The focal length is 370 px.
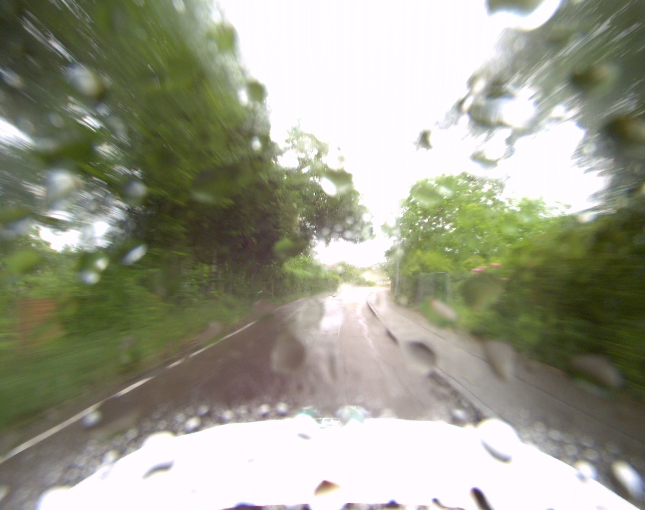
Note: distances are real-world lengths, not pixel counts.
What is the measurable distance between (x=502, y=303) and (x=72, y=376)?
8.07 meters

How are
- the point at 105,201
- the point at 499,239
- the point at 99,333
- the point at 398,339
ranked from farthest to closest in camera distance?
the point at 499,239, the point at 398,339, the point at 105,201, the point at 99,333

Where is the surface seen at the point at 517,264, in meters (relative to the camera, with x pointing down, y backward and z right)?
(0.19, -7.09, 3.75)

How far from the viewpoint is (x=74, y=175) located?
5.53m

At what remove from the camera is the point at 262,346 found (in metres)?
8.26

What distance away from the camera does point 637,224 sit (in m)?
4.41

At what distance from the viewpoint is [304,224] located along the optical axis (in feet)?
67.4

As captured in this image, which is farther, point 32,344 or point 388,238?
point 388,238

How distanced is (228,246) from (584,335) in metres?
10.6

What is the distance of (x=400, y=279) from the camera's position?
22177mm

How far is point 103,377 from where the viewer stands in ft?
17.1

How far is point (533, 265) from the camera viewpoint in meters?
5.92

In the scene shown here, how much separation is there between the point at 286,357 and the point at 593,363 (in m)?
4.95

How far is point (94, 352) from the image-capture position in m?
5.16

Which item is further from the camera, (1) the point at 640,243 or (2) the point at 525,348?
(2) the point at 525,348

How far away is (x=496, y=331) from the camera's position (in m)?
7.62

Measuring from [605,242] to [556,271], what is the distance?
661mm

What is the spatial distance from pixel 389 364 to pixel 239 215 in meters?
7.26

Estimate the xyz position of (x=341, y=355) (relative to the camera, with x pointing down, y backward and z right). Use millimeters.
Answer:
(1954, -7164, 382)

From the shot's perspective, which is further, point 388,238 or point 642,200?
point 388,238

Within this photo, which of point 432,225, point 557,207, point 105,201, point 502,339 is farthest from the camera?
point 432,225

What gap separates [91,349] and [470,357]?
5882 mm

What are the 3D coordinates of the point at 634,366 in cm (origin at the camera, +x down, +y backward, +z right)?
(147, -480, 415)
